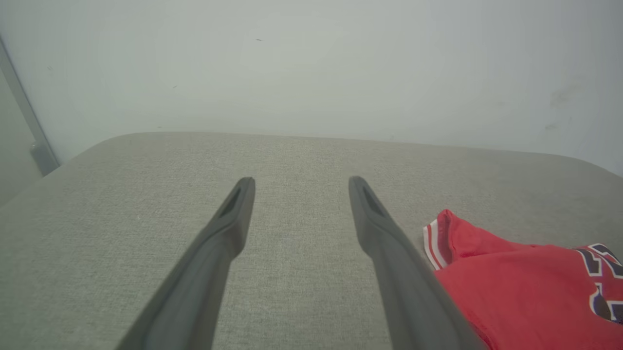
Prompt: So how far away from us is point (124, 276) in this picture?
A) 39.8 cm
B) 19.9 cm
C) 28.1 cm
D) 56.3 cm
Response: B

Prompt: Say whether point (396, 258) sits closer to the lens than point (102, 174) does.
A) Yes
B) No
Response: A

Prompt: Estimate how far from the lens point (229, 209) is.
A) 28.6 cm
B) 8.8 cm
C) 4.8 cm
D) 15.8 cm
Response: B

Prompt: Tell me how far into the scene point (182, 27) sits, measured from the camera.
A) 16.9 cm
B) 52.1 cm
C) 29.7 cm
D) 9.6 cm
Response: B

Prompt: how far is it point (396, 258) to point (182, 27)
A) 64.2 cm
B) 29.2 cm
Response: A

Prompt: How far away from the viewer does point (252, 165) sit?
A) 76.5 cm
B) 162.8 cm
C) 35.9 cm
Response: C

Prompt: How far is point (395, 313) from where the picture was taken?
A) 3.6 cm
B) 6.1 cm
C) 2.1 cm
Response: B

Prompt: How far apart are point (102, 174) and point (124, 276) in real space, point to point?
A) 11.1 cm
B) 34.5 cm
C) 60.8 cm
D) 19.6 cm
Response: D

